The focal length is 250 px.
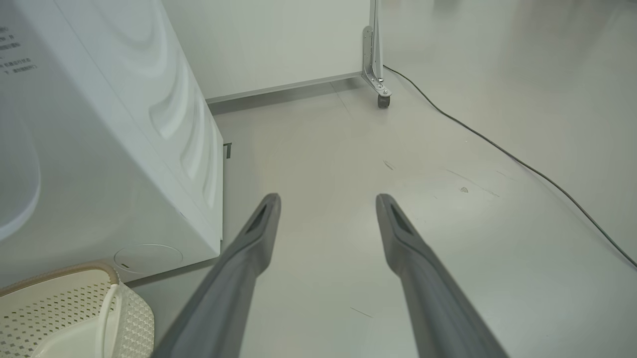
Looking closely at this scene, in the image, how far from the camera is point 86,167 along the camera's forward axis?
289 millimetres

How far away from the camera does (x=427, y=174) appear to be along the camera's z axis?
0.67 m

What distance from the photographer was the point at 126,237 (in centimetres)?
38.8

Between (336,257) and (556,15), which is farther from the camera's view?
(556,15)

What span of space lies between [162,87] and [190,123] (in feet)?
0.35

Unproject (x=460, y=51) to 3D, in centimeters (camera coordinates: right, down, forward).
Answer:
(71.4, -72.3, 120.1)

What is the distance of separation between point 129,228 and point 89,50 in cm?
24.9

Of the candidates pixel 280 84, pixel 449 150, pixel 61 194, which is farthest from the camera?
pixel 280 84

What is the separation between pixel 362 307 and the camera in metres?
0.45

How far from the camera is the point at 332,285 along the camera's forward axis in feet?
1.57

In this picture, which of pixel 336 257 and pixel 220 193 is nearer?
pixel 336 257

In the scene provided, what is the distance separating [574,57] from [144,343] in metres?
1.90

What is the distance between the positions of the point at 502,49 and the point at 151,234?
5.437 feet

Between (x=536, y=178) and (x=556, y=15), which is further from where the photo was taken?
(x=556, y=15)

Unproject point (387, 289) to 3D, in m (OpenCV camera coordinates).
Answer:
(0.134, 0.180, 0.467)

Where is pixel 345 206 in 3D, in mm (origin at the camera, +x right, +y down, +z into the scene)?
(69, 25, 614)

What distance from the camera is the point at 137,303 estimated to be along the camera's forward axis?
0.39 m

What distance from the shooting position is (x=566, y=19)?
4.865 ft

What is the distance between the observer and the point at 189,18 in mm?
684

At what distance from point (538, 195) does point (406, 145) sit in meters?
0.36

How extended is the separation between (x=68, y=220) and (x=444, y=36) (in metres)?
1.75

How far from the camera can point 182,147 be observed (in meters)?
0.45

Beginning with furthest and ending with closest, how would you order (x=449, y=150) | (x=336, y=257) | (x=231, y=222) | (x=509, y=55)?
(x=509, y=55), (x=449, y=150), (x=231, y=222), (x=336, y=257)
